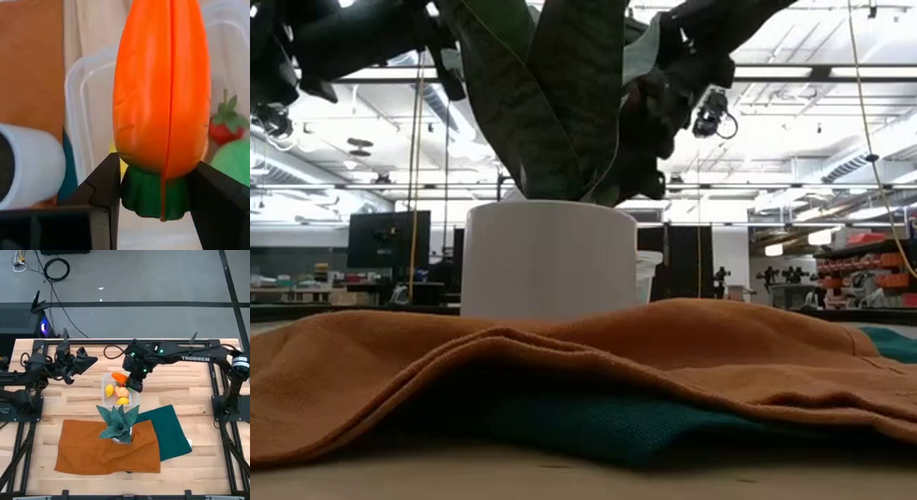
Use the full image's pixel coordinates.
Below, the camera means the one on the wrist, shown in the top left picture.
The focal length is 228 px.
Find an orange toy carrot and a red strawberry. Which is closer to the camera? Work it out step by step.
Orange toy carrot: pixel (162, 97), depth ≈ 7.1 cm
Red strawberry: pixel (225, 126), depth ≈ 19.7 cm
Compare the depths: 7.1 < 19.7
Closer to the camera: orange toy carrot
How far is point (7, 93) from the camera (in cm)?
33.6
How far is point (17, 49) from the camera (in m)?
0.35
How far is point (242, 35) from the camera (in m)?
0.23
